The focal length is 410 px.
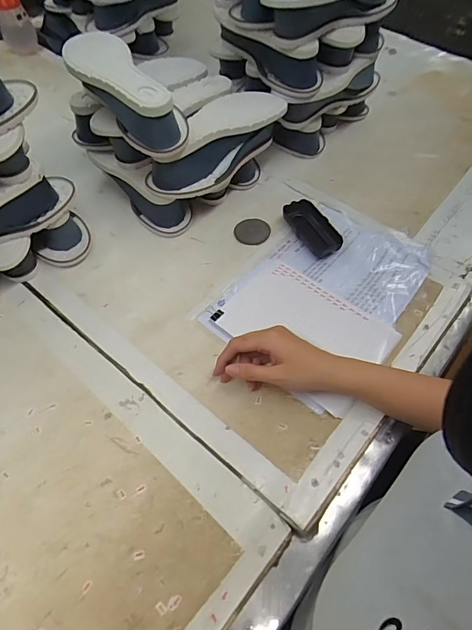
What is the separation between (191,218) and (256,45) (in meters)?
0.292

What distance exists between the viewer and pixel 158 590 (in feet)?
1.319

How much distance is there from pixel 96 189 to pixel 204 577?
612 mm

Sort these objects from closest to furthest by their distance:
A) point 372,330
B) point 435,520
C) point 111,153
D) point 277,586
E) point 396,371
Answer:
point 435,520
point 277,586
point 396,371
point 372,330
point 111,153

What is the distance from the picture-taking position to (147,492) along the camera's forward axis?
450 millimetres

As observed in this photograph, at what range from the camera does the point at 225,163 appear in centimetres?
63.3

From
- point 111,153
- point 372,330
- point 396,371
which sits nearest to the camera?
point 396,371

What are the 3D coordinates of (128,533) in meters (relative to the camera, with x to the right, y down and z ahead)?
(-0.112, 0.227, 0.429)

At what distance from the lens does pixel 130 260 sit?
636 mm

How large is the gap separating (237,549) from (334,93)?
668 millimetres

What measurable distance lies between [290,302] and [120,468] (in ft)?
0.997

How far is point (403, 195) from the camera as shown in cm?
70.6

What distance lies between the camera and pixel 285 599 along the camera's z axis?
0.418 meters

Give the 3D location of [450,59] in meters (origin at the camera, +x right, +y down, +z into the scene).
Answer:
(0.498, -0.592, 0.953)

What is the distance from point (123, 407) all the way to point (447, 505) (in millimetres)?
366

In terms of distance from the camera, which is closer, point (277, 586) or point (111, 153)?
point (277, 586)

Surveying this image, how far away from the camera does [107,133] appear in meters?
0.599

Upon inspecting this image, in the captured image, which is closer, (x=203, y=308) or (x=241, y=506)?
(x=241, y=506)

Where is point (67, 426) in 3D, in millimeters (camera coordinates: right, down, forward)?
(-201, 134, 491)

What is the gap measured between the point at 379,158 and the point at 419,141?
0.324ft

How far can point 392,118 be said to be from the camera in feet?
2.678

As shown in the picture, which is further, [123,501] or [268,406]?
[268,406]

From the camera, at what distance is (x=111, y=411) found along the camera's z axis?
0.501 m
